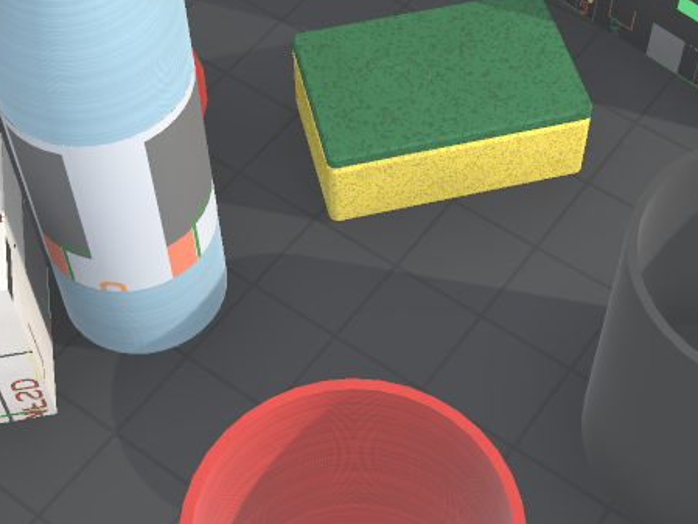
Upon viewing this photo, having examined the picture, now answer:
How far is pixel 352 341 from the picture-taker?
48.7 cm

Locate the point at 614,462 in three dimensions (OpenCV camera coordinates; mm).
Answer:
(84, 63, 434)

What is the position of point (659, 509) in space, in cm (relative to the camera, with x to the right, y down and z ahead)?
(9.7, 7.7, 42.8)

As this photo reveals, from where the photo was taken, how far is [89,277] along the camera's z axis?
44.9 centimetres

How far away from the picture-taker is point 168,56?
0.38 meters

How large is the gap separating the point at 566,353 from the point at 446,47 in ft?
0.41

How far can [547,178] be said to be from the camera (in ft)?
1.72

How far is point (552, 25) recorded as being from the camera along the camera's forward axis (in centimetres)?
52.1

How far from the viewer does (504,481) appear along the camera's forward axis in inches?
12.98

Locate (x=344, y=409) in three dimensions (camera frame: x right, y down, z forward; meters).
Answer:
(-0.001, 0.038, 0.353)

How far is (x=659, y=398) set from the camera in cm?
38.6

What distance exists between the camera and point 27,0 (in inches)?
14.08

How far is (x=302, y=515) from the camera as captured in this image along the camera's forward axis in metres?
0.40
